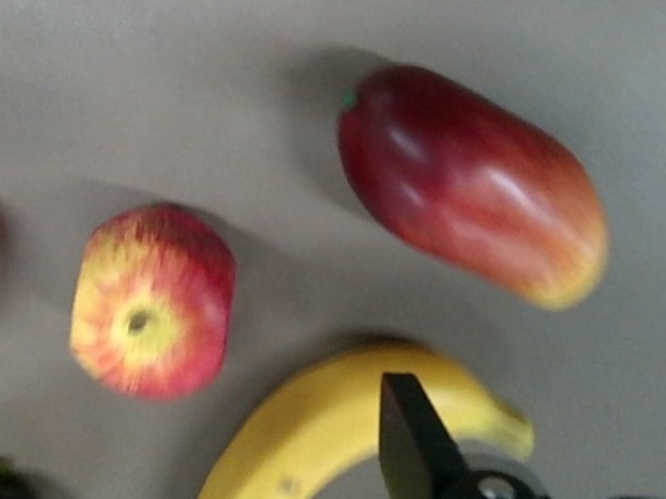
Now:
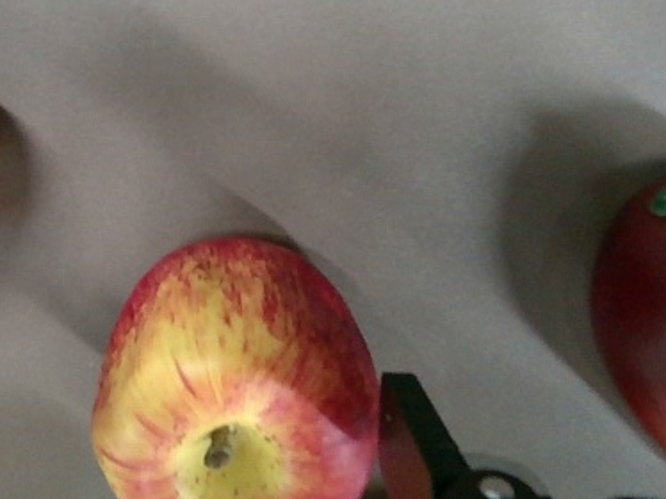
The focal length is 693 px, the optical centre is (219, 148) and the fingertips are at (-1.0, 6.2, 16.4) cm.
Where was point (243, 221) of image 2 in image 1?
[138, 201]
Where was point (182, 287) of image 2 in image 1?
[93, 243]
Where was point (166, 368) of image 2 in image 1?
[89, 285]
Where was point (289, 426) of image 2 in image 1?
[167, 293]
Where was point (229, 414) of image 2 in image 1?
[131, 299]
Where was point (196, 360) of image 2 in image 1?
[103, 275]
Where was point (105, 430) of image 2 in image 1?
[71, 337]
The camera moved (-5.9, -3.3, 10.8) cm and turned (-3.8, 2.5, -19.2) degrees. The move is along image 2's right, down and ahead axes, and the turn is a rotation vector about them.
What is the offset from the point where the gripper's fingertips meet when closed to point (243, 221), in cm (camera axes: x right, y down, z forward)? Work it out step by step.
Same point in image 1: (138, 201)
Lens distortion: small
Corrected for the turn = (138, 201) rotated by (3.8, -2.5, 19.2) degrees = (102, 121)
Parallax in x = 102 - 243 = -141 px
Pixels from centre = 102 - 219 = -117 px
Depth = (focal length * move right - pixels from centre * move ahead) / parallax = (693 * (-5.9) - (-117) * 10.8) / (-141) = (-4088.7 - (-1263.6)) / (-141) = -2825.1 / (-141) = 20.0 cm
Right of the camera = (x - centre x) * depth / focal length = (243 - 219) * 20.0 / 693 = 0.7 cm
Down from the camera = (y - centre y) * depth / focal length = (221 - 148) * 20.0 / 693 = 2.1 cm
Offset = (right, down, depth) - fingertips = (0.7, 2.1, 20.0) - (-1.0, 6.2, 16.4) = (1.7, -4.1, 3.6) cm
Is that point where the fingertips would close? no
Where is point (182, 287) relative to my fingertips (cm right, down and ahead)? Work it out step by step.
Same point in image 1: (93, 243)
Lens distortion: small
Corrected for the turn = (93, 243) rotated by (3.8, -2.5, 19.2) degrees = (46, 146)
Parallax in y = 146 - 287 = -141 px
Pixels from centre = 146 - 148 = -2 px
Depth = (focal length * move down - pixels from centre * move ahead) / parallax = (693 * (-3.3) - (-2) * 10.8) / (-141) = (-2286.9 - (-21.6)) / (-141) = -2265.3 / (-141) = 16.1 cm
Right of the camera = (x - centre x) * depth / focal length = (182 - 219) * 16.1 / 693 = -0.9 cm
Down from the camera = (y - centre y) * depth / focal length = (287 - 148) * 16.1 / 693 = 3.2 cm
Offset = (right, down, depth) - fingertips = (-0.9, 3.2, 16.1) - (-1.0, 6.2, 16.4) = (0.1, -3.0, -0.3) cm
Is that point where the fingertips would close? no
